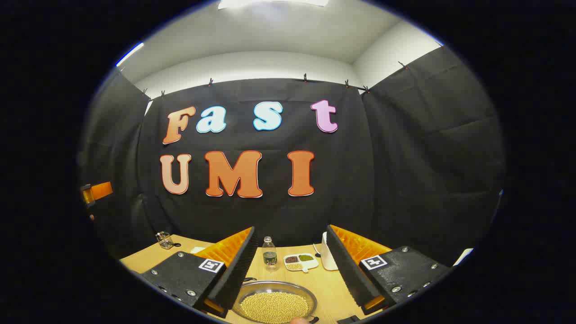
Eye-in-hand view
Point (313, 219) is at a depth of 82.4 cm.
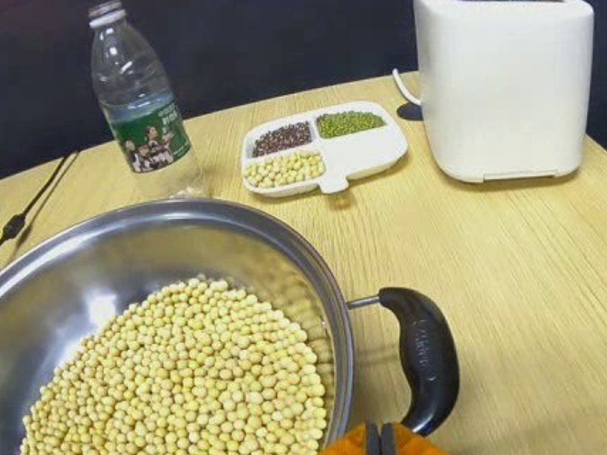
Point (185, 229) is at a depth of 28.1 cm.
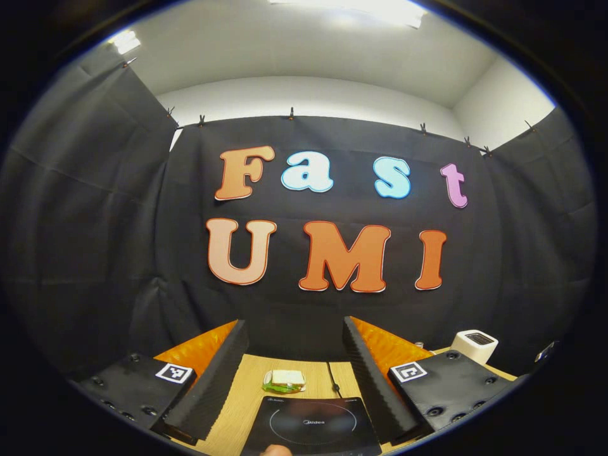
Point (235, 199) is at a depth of 83.4 cm.
